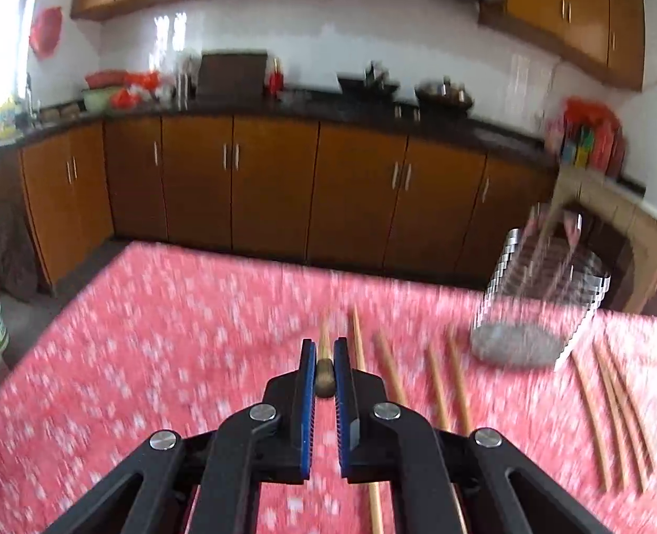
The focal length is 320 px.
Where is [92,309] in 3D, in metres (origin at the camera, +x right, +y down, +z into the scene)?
(-0.277, 0.049, 0.305)

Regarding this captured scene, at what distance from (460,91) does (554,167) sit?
0.579 m

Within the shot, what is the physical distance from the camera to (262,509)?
6.89 inches

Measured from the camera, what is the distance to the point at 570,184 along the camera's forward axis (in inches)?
43.78

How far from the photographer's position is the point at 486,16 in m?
1.236

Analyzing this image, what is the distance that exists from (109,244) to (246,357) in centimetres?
167.1

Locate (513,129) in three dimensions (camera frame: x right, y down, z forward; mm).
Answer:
(1155, -853, 1652)

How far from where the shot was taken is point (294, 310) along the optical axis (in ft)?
1.207

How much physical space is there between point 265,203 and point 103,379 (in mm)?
1272

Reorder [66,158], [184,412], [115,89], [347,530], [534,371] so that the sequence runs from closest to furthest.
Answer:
[347,530] → [184,412] → [534,371] → [66,158] → [115,89]

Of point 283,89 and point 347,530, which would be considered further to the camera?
point 283,89

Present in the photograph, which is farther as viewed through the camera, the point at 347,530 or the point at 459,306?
the point at 459,306

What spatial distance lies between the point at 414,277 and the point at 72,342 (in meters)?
1.515

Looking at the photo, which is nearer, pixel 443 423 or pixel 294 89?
pixel 443 423

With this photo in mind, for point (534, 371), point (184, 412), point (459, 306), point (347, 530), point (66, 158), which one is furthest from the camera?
point (66, 158)

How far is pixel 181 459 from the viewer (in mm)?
53

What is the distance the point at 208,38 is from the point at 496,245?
2021 mm

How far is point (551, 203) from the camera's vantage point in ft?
4.331

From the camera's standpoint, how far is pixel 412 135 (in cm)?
124.8

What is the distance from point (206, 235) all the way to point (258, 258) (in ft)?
0.958

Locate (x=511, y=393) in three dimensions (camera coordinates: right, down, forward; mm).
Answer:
(195, 134, 287)

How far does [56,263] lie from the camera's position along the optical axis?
1114 millimetres

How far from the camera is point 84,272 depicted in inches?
49.99
